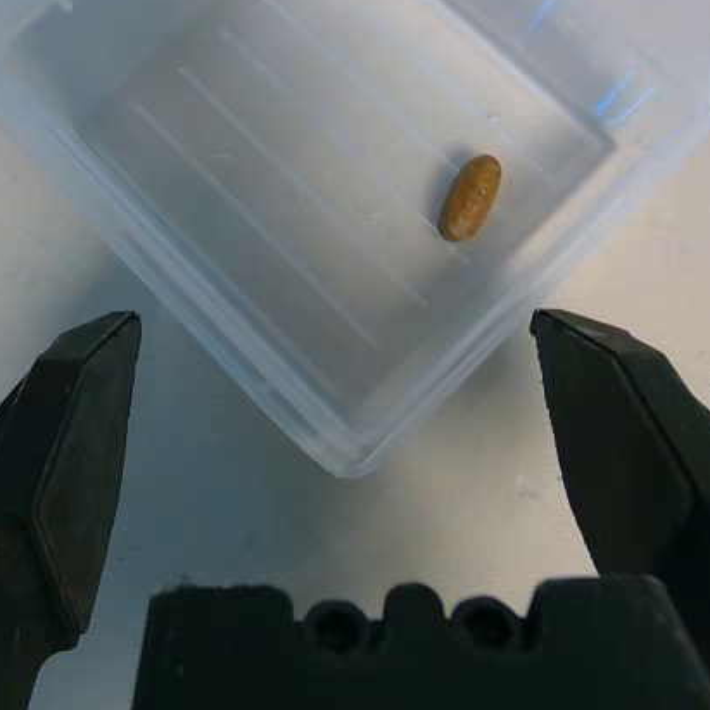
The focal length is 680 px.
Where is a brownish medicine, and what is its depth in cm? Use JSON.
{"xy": [470, 196], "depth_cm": 14.4}
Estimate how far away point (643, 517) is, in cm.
8.6
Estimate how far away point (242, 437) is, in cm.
14.2
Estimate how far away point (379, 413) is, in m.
0.14
